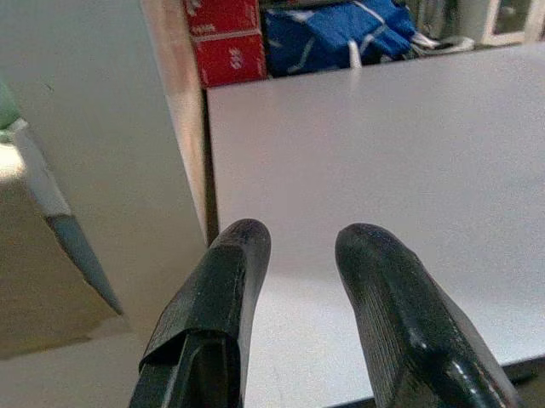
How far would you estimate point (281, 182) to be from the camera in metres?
0.39

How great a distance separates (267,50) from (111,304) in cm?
73.6

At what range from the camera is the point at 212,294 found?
0.212 ft

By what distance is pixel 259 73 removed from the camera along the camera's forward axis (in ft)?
2.79

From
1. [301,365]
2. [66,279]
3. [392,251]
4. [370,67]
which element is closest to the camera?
[392,251]

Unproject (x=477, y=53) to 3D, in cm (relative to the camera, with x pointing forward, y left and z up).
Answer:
(83.0, -48.6, 36.1)

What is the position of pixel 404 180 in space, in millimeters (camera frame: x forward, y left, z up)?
(366, -137, 24)

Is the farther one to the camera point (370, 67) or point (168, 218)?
point (370, 67)

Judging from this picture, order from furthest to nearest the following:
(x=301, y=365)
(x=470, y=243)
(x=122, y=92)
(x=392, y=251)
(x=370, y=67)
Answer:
(x=370, y=67) → (x=470, y=243) → (x=122, y=92) → (x=301, y=365) → (x=392, y=251)

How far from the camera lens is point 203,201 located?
35.5cm

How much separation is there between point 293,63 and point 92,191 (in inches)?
28.11

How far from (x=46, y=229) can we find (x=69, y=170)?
7.3 cm

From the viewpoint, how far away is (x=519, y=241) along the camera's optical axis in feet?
0.88

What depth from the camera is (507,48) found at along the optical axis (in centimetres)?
84.5

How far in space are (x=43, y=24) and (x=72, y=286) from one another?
0.23 meters

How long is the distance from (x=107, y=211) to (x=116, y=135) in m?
0.07

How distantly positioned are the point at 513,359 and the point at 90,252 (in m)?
0.32

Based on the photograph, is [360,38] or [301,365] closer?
[301,365]

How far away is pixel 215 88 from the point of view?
77.8 centimetres

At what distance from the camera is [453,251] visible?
269mm

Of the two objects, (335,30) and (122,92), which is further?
(335,30)

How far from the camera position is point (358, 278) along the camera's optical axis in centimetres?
8.7

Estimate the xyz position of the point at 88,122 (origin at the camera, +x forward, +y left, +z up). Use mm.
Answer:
(241, 130, 56)
